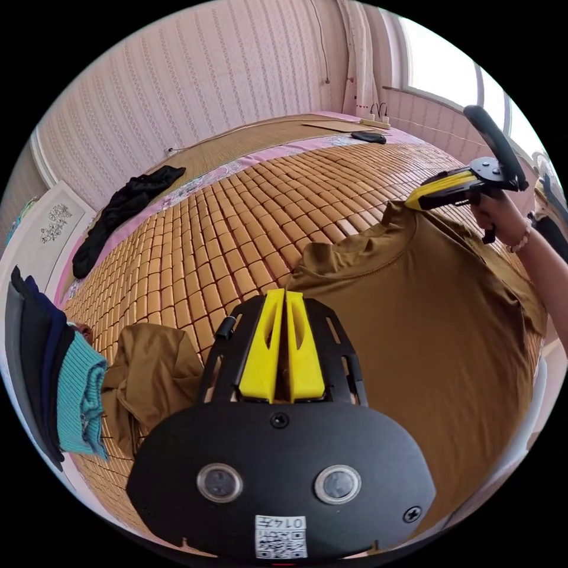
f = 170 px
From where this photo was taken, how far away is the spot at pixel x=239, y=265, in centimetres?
23.5 centimetres
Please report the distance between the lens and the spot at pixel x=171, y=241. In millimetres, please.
292 millimetres
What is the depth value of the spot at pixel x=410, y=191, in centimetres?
28.5 centimetres
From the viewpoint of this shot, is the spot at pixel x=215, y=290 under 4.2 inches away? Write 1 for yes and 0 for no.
0
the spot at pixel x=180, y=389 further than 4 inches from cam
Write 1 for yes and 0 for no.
1
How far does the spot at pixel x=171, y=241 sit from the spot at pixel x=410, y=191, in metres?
0.547 metres
